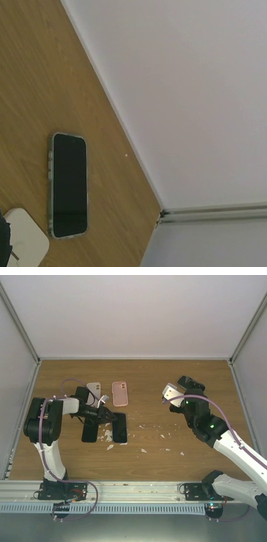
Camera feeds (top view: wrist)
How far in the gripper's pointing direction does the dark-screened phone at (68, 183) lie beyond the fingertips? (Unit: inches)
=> 10.6 in.
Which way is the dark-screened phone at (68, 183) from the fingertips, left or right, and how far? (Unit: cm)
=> 11.1 cm left.
